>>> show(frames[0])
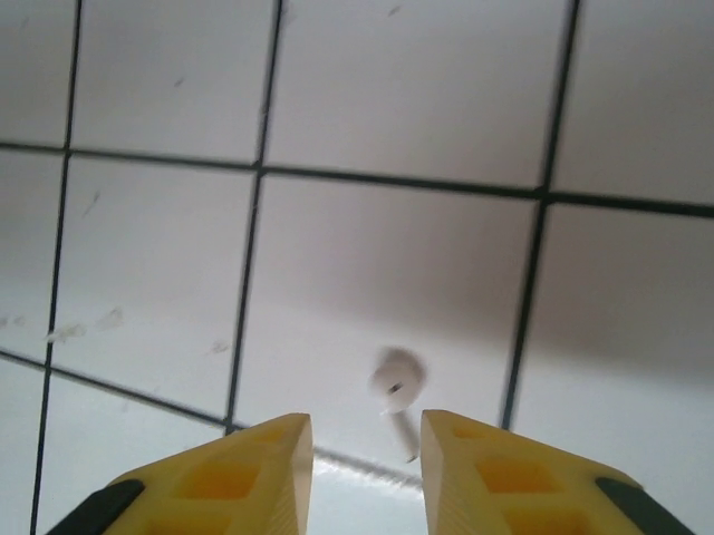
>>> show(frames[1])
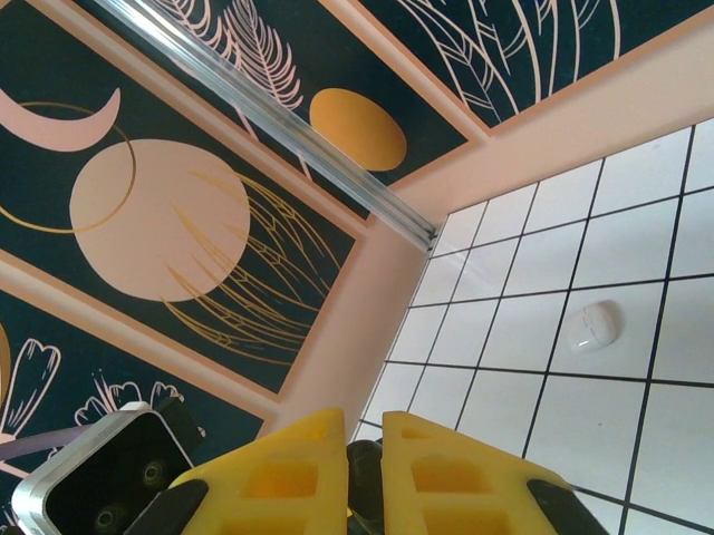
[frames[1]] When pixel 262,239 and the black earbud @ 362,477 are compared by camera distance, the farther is pixel 262,239.
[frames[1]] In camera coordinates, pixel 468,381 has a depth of fifty-four centimetres.
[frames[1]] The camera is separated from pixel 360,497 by nine centimetres.
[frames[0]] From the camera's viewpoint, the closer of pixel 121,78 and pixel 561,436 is pixel 561,436.
